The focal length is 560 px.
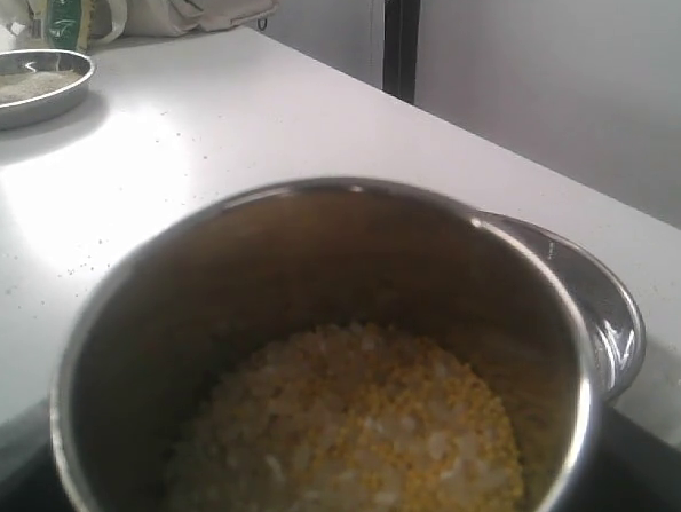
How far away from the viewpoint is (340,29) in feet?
4.37

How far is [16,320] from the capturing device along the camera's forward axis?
46.8 cm

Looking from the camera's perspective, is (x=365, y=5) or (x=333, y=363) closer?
(x=333, y=363)

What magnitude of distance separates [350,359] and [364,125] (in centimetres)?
65.7

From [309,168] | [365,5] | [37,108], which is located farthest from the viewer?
[365,5]

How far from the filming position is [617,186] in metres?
1.08

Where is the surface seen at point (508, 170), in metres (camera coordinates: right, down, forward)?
(0.185, -0.095, 0.622)

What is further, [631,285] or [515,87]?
[515,87]

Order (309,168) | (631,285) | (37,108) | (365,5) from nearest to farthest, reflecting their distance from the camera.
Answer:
(631,285) → (309,168) → (37,108) → (365,5)

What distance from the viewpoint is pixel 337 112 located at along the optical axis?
2.526 ft

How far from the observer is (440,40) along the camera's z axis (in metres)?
1.24

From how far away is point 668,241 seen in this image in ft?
1.66

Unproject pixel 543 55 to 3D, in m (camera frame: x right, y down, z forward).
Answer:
(0.381, -0.377, 1.060)

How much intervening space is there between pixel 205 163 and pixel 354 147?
0.18 m

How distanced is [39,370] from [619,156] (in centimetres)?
100.3

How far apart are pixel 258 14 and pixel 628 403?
41.46 inches

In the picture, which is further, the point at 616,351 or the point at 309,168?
the point at 309,168

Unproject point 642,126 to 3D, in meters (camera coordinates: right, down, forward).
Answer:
(0.526, -0.226, 0.987)

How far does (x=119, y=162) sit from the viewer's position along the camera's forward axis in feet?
2.25

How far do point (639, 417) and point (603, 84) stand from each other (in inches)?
31.60

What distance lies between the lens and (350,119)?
75.0 cm

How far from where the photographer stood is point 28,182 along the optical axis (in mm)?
656

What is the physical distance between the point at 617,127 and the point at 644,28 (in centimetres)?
18.3
